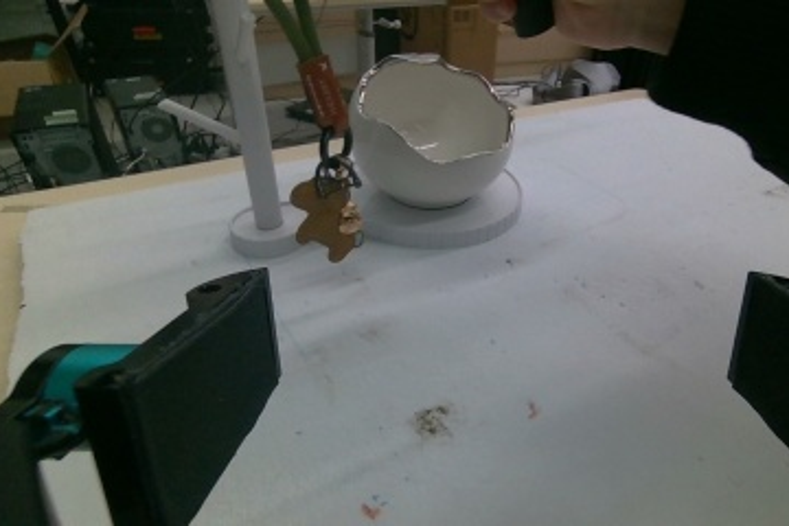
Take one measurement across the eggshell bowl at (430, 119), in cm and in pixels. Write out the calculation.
Actual size ~ 13.0 cm
Edge pixels: (432, 55), (432, 207)
Size in pixels = 207 - 55 = 152 px
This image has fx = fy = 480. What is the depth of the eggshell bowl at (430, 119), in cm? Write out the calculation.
Depth = focal length * actual size / size in pixels = 480 * 13.0 / 152 = 41.1 cm
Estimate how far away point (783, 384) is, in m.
0.080
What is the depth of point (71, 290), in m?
0.312
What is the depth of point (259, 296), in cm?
8.0
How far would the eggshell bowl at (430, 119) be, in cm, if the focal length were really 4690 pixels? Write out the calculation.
Depth = focal length * actual size / size in pixels = 4690 * 13.0 / 152 = 401.1 cm
